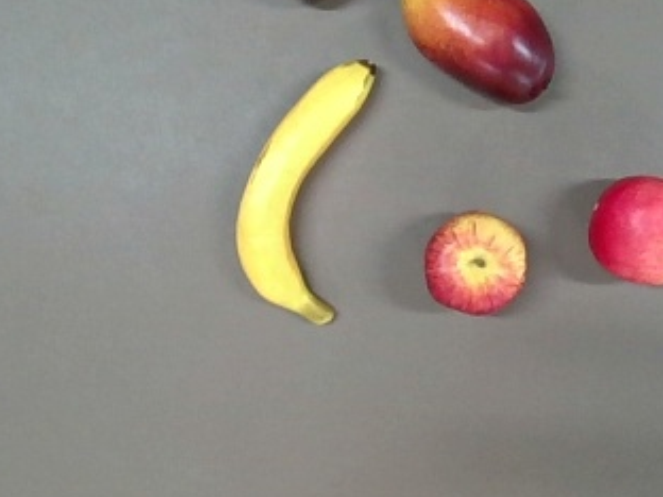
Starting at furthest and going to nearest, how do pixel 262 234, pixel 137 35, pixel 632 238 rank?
pixel 137 35 → pixel 262 234 → pixel 632 238

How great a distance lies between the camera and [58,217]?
649mm

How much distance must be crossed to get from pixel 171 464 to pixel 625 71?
1.503 feet

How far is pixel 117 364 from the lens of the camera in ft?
2.13

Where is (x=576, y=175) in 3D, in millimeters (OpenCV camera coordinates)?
(181, -53, 610)

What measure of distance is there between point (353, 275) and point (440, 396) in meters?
0.12

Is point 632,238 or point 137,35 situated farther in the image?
point 137,35

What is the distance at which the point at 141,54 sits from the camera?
636 mm

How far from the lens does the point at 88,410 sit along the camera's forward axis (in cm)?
65.6

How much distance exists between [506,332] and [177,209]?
0.27 metres

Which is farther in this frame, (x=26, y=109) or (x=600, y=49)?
(x=26, y=109)

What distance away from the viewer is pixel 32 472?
2.177 feet

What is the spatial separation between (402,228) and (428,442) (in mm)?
168

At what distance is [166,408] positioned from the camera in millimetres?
649

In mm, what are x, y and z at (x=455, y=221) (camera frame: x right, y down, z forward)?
(85, -17, 564)

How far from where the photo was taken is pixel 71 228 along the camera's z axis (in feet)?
2.13

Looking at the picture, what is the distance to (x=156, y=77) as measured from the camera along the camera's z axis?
2.086ft

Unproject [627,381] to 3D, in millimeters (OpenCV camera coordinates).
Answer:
(226, 101, 613)

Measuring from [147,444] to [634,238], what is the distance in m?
0.40

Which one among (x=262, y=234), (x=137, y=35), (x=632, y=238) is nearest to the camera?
(x=632, y=238)

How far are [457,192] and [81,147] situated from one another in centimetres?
28.8

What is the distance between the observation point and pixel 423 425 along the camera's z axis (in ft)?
2.07

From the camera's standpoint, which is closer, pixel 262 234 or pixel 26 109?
pixel 262 234
